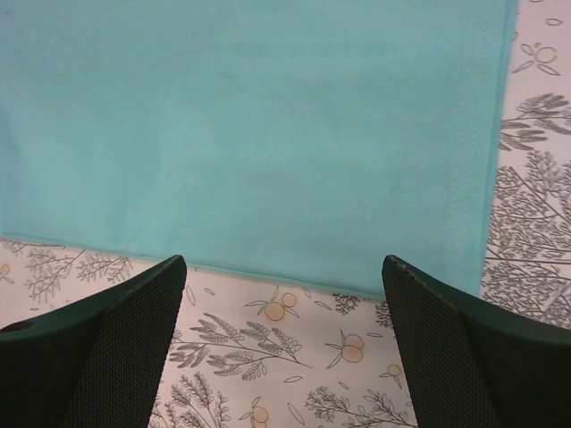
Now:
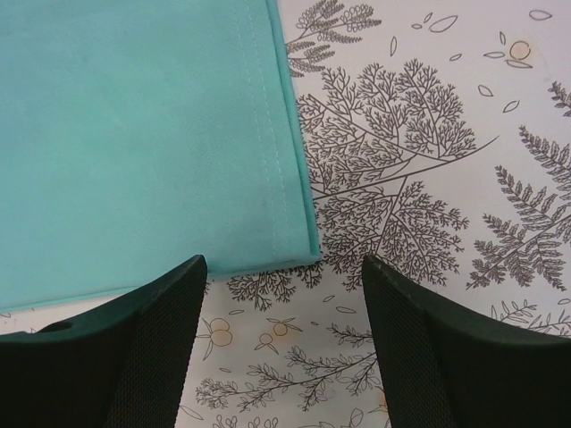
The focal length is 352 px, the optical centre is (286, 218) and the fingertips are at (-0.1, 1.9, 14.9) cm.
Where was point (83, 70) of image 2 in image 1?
[318, 95]
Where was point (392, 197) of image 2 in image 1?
[567, 280]
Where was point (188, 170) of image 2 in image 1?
[378, 197]
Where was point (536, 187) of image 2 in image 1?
out of view
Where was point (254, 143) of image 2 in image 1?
[447, 193]
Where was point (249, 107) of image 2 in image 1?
[453, 163]
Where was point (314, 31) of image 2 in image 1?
[533, 117]
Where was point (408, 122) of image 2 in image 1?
out of view
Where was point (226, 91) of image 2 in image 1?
[435, 144]
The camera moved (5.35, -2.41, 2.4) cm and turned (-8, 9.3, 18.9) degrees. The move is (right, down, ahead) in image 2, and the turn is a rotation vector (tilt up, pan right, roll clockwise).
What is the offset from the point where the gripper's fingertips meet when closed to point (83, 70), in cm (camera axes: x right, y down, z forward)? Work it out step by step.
In image 1: (318, 95)
Lens distortion: small
Without the rotation = (318, 95) rotated by (8, -9.3, -18.9) degrees = (209, 42)
Parallax in x = 209 − 83 = 126 px
Pixels from centre = 209 − 286 = -77 px
Depth = (focal length × move right − pixels from centre × move ahead) ÷ parallax = (352 × 5.35 − (-77) × 2.4) ÷ 126 = (1883.2 − (-184.8)) ÷ 126 = 2068 ÷ 126 = 16.4 cm
Right of the camera ≈ -9.6 cm
Down from the camera ≈ -7.0 cm
Offset = (right, down, depth) − fingertips = (-9.6, -7.0, 16.4) − (-0.1, 1.9, 14.9) = (-9.5, -8.9, 1.5) cm
Between the fingers? no
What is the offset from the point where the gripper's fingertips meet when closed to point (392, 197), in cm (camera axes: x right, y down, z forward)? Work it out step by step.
In image 1: (567, 280)
Lens distortion: small
Without the rotation = (567, 280) rotated by (8, -9.3, -18.9) degrees = (482, 152)
Parallax in x = 482 − 392 = 90 px
Pixels from centre = 482 − 286 = 196 px
Depth = (focal length × move right − pixels from centre × move ahead) ÷ parallax = (352 × 5.35 − 196 × 2.4) ÷ 90 = (1883.2 − 470.4) ÷ 90 = 1412.8 ÷ 90 = 15.7 cm
Right of the camera = (x − centre x) × depth ÷ focal length = (392 − 286) × 15.7 ÷ 352 = 4.7 cm
Down from the camera = (y − centre y) × depth ÷ focal length = (197 − 218) × 15.7 ÷ 352 = -0.9 cm
Offset = (right, down, depth) − fingertips = (4.7, -0.9, 15.7) − (-0.1, 1.9, 14.9) = (4.8, -2.8, 0.8) cm
Between the fingers? no
